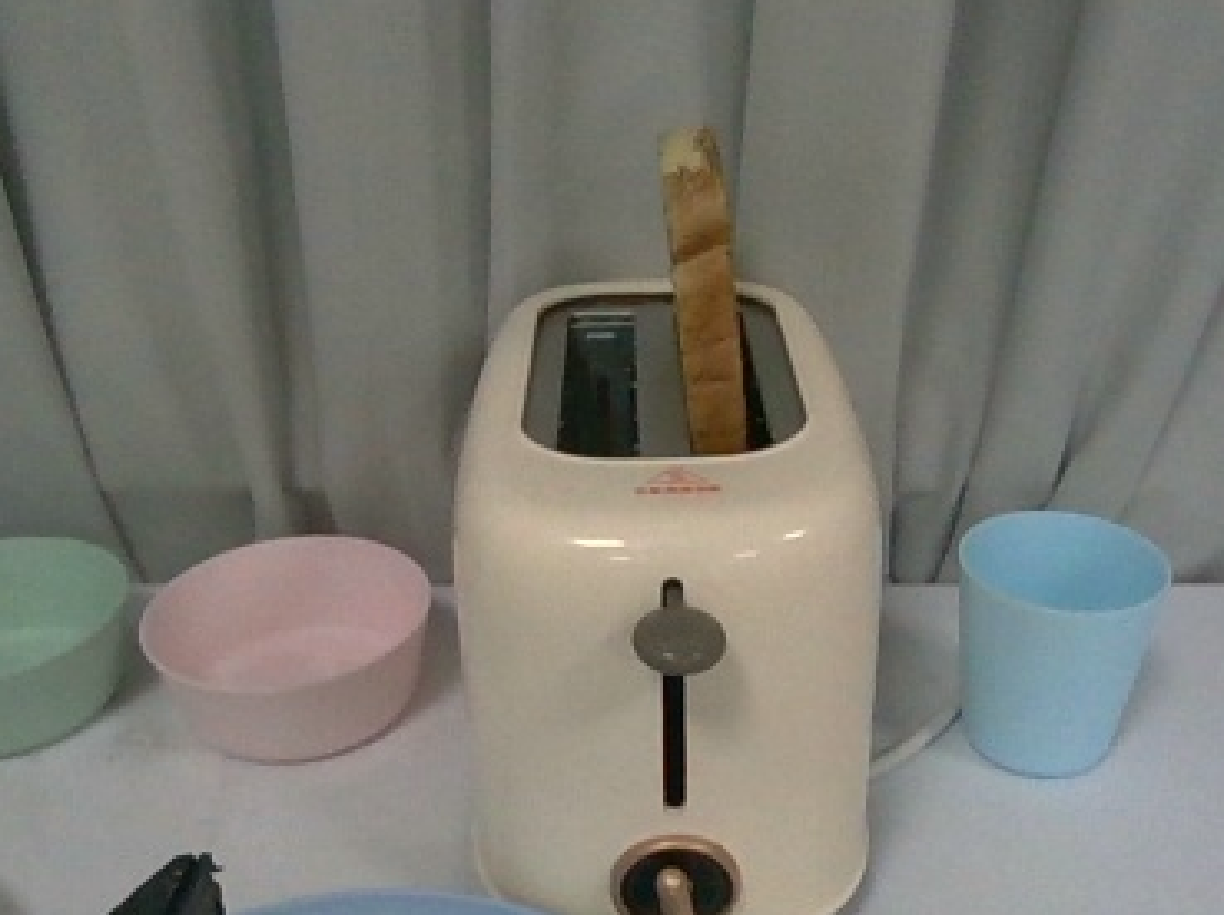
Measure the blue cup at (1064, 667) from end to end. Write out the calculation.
True size ≈ 10.2 cm
Edge pixels: (1064, 512), (1064, 774)
Size in the image = 774 − 512 = 262 px
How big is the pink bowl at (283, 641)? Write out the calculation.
True size ≈ 11.3 cm
Edge pixels: (144, 649), (419, 649)
Size in the image = 419 − 144 = 275 px
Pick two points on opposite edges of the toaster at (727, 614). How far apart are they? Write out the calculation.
True size ≈ 12.2 cm
Edge pixels: (459, 614), (877, 614)
Size in the image = 877 − 459 = 418 px
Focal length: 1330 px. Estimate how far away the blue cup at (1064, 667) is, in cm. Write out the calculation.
Distance = focal length × true size ÷ size in the image = 1330 × 10.2 ÷ 262 = 51.8 cm
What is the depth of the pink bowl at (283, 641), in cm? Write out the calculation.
Distance = focal length × true size ÷ size in the image = 1330 × 11.3 ÷ 275 = 54.7 cm
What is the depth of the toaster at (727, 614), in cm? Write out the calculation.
Distance = focal length × true size ÷ size in the image = 1330 × 12.2 ÷ 418 = 38.8 cm
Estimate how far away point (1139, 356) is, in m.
0.543
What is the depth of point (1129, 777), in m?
0.510
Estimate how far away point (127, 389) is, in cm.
58.1
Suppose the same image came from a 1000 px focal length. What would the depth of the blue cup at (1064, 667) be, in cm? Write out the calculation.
Distance = focal length × true size ÷ size in the image = 1000 × 10.2 ÷ 262 = 38.9 cm
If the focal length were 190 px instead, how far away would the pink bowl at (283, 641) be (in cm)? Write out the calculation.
Distance = focal length × true size ÷ size in the image = 190 × 11.3 ÷ 275 = 7.8 cm
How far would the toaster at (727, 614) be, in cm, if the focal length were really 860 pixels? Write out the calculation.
Distance = focal length × true size ÷ size in the image = 860 × 12.2 ÷ 418 = 25.1 cm
